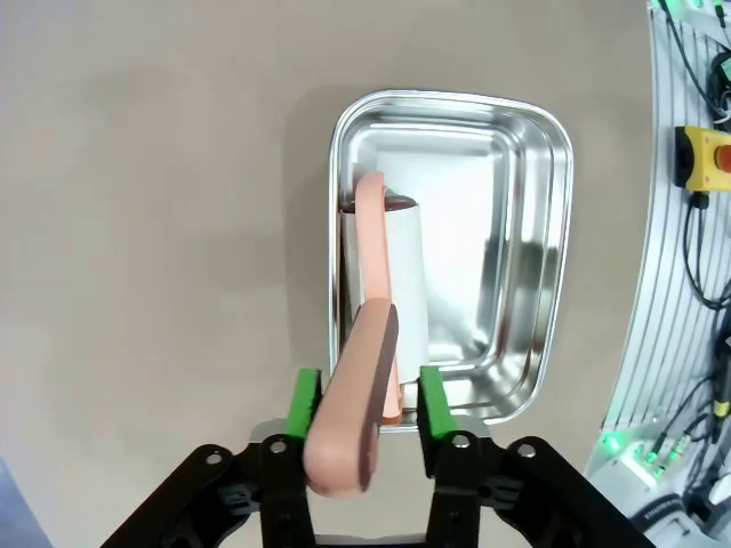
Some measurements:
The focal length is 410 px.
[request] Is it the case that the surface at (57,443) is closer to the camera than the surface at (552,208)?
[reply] No.
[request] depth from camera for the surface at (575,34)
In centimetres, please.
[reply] 22.6 cm.
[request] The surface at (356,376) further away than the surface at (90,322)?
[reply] No.
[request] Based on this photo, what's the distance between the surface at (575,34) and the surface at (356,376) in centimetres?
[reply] 26.8 cm.
